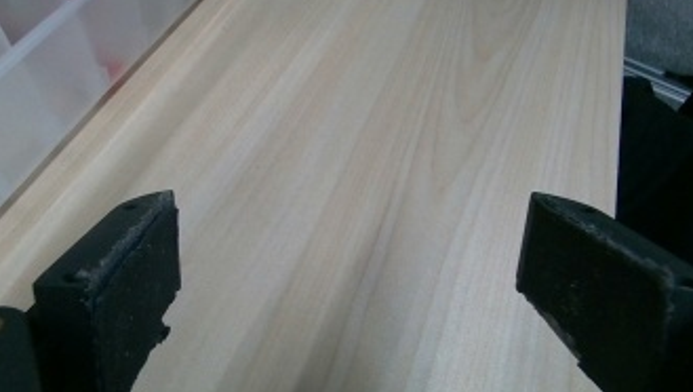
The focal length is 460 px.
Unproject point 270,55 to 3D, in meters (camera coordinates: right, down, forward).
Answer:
(-0.034, -0.062, 0.199)

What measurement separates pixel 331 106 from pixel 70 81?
9.7cm

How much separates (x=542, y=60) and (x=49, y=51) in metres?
0.213

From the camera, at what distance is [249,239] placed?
0.505ft

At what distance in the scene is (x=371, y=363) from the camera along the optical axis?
0.463 ft

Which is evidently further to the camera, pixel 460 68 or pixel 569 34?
pixel 569 34

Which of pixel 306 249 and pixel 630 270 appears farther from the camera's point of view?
pixel 306 249

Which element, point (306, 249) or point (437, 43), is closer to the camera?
point (306, 249)

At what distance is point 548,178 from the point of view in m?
0.193

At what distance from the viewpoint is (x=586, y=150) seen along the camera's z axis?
0.673 feet

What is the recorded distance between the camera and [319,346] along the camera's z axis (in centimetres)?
14.1

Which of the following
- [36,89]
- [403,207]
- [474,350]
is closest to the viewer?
[36,89]

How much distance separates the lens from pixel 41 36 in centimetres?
11.6

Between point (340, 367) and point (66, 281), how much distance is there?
98 mm

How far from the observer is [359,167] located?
17.7 cm

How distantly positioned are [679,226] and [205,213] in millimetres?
274

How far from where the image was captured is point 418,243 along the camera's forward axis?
0.166 metres

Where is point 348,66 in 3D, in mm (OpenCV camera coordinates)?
(1, -58, 204)

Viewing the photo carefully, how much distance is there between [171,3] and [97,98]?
0.049 meters

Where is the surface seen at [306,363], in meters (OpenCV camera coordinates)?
(-0.012, 0.050, 0.138)

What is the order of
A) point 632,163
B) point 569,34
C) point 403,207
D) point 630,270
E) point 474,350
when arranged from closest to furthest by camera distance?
point 630,270
point 474,350
point 403,207
point 569,34
point 632,163

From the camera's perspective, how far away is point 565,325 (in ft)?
0.269

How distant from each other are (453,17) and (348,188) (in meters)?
0.121
